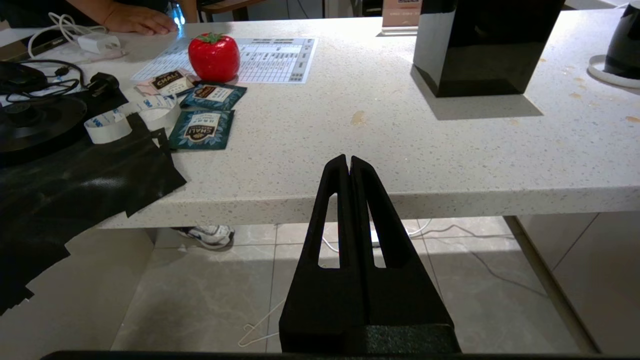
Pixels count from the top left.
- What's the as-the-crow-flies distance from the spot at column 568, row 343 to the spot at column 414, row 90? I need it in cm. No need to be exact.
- Approximately 107 cm.
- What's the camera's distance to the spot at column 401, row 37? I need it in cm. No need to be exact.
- Approximately 65 cm.
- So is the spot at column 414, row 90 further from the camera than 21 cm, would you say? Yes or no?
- Yes.
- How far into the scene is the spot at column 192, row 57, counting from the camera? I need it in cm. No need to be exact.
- Approximately 46 cm.
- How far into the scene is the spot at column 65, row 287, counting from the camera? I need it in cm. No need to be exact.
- Approximately 92 cm.
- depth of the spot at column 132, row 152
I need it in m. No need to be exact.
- Approximately 0.32 m.
